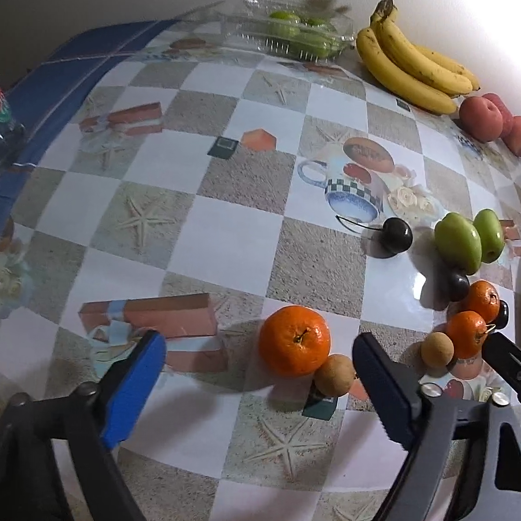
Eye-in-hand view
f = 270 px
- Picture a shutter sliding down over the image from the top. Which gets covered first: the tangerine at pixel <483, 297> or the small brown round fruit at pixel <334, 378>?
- the tangerine
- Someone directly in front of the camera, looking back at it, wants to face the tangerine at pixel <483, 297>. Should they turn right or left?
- left
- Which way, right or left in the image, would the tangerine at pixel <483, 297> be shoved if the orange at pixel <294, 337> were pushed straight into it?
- right
